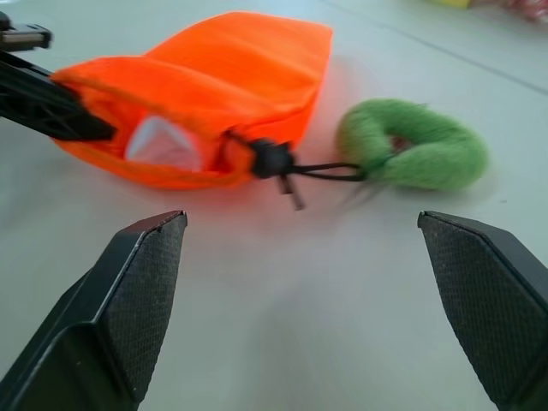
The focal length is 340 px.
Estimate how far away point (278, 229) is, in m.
0.158
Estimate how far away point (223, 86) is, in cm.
16.3
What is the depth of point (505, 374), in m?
0.063
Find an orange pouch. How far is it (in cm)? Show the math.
Position in the image: (242, 72)
Edges: (71, 153), (326, 66)
Span in pixels = √((326 − 71)² + (153 − 66)²) = 269 px
True span ≈ 15.7 cm
Distance = focal length × true span / span in pixels = 340 × 15.7 / 269 = 19.8 cm
